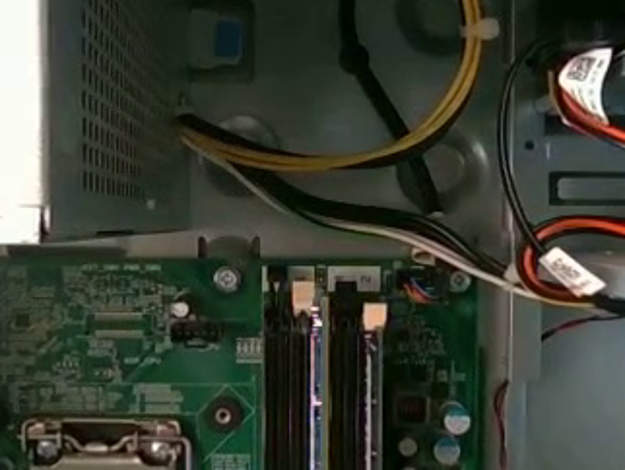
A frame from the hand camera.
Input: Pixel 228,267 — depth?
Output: I'd estimate 241 millimeters.
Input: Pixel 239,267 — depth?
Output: I'd estimate 241 millimeters.
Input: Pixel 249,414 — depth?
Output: I'd estimate 242 millimeters.
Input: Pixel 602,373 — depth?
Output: I'd estimate 261 millimeters.
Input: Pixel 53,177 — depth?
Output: I'd estimate 101 millimeters.
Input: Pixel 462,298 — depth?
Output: I'd estimate 244 millimeters.
